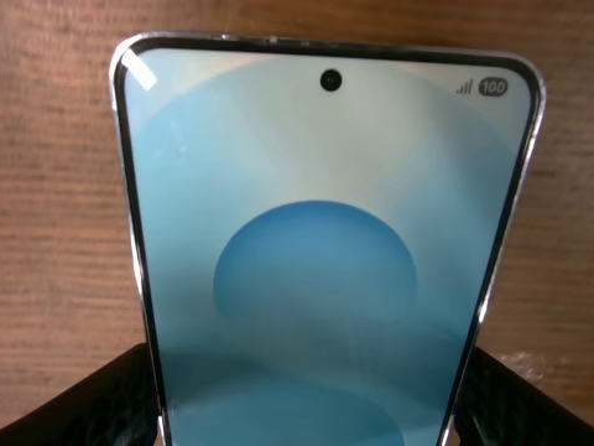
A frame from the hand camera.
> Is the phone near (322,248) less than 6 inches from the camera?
yes
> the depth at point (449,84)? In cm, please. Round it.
6 centimeters
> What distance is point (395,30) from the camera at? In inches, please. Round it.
3 inches
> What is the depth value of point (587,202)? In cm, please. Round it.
8 centimeters
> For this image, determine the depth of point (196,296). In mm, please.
80 millimeters
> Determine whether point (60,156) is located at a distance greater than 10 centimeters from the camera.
no
